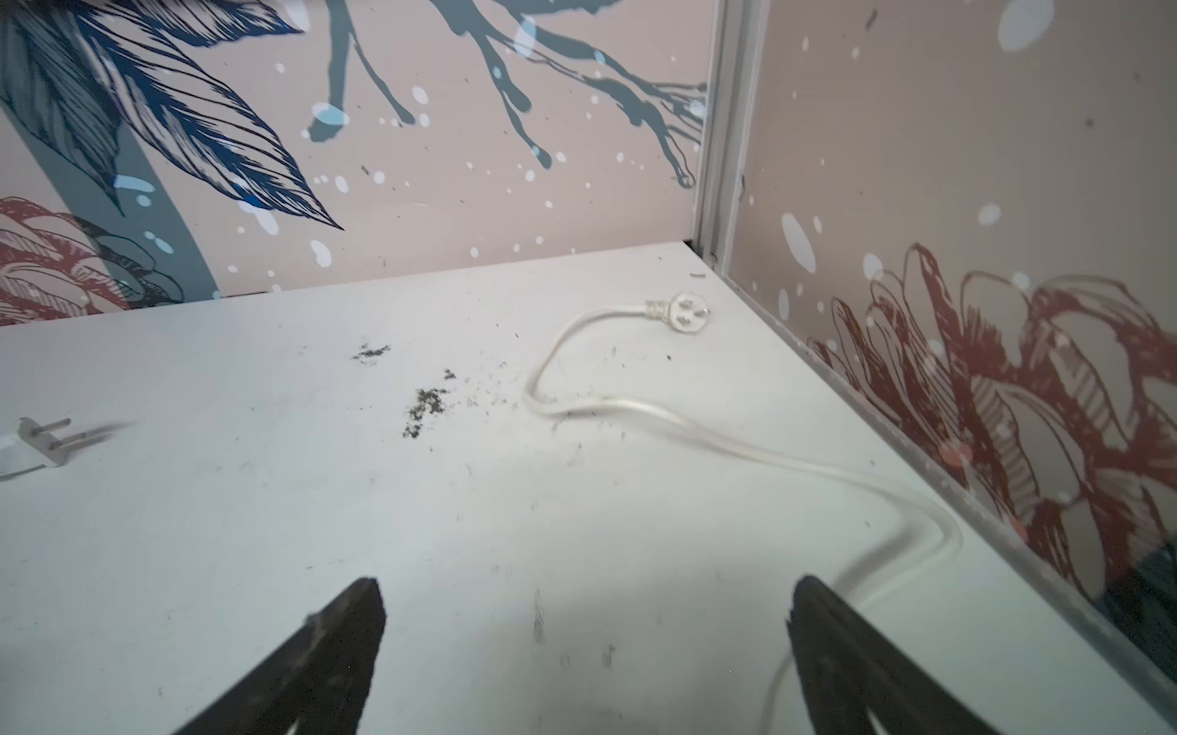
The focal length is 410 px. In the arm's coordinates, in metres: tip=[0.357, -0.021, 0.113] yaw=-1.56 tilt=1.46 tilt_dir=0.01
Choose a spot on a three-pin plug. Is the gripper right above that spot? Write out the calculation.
Three-pin plug: pixel (684, 313)
Going straight down, the gripper lands: below the picture
Gap right in the picture ≈ 0.083 m
Gap up in the picture ≈ 0.255 m
Picture right, in the arm's axes = (cos(yaw), sin(yaw)) = (cos(-1.56), sin(-1.56)) = (0.011, -1.000)
Picture up, in the arm's axes = (-sin(yaw), cos(yaw)) = (1.000, 0.011)
Move = gap right · picture right + gap up · picture up = 0.083 · (0.011, -1.000) + 0.255 · (1.000, 0.011) = (0.256, -0.080) m
New position = tip + move = (0.357, -0.021) + (0.256, -0.080) = (0.613, -0.101) m
Distance to move = √(0.256² + (-0.080)²) = 0.268 m
Lined up (within 0.02 m)? 0.268 ≥ 0.02, so no
